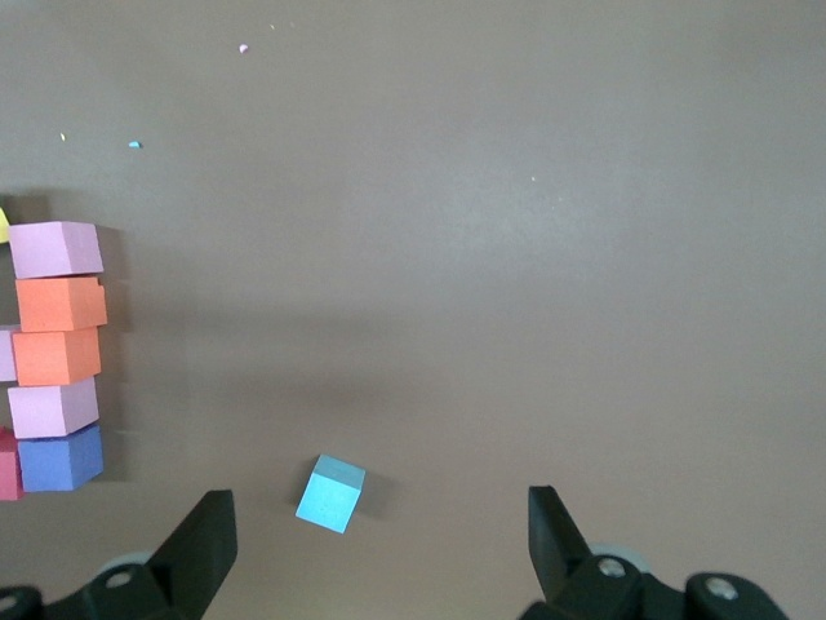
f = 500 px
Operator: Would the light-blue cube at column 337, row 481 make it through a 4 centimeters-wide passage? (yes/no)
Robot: No
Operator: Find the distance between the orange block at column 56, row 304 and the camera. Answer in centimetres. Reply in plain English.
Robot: 55.5 centimeters from the camera.
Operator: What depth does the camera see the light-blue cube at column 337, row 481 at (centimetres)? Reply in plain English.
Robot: Its depth is about 58.6 centimeters.
